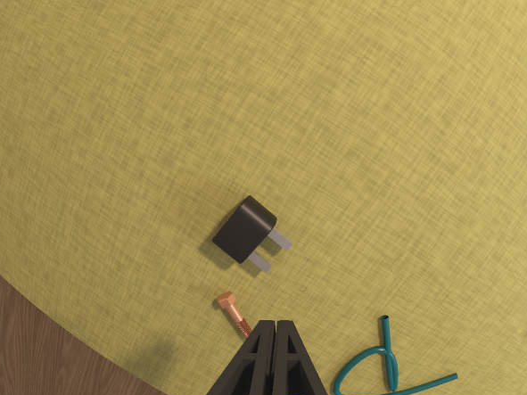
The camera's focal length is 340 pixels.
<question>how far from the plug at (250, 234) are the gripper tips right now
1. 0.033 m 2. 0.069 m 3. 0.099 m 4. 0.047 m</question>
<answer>3</answer>
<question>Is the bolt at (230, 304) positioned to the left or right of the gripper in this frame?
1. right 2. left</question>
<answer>2</answer>
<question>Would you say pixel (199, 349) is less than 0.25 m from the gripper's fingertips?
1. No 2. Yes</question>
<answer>2</answer>
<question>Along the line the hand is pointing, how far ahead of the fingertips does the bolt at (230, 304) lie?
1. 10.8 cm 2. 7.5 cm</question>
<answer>1</answer>
